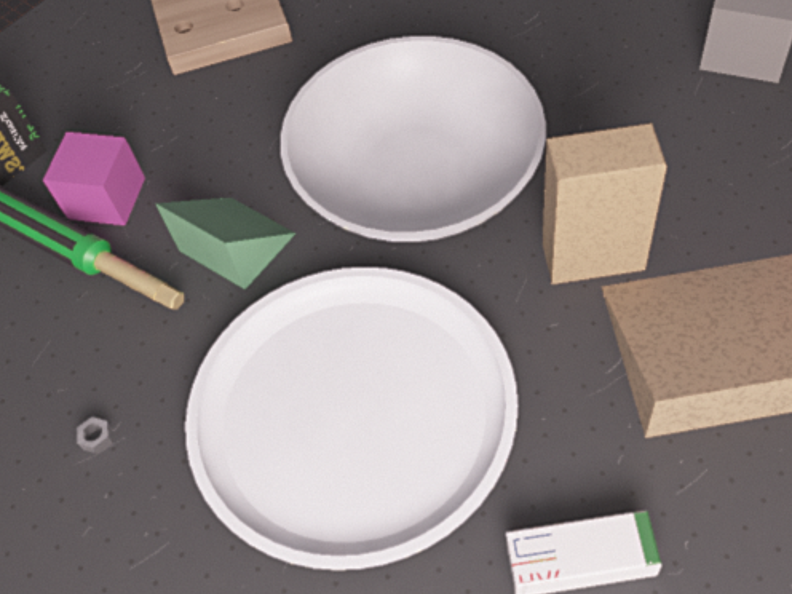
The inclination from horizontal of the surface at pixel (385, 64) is 56°.
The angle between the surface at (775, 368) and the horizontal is 23°.
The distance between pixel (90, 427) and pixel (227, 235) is 10.2 cm.
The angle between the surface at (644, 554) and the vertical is 89°.
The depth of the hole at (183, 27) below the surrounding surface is 0.6 cm.
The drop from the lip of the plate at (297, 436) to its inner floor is 0.9 cm.
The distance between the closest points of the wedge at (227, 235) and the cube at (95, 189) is 3.4 cm.
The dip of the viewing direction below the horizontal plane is 57°.
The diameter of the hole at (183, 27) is 1.0 cm.
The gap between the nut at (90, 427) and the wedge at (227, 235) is 8.6 cm.
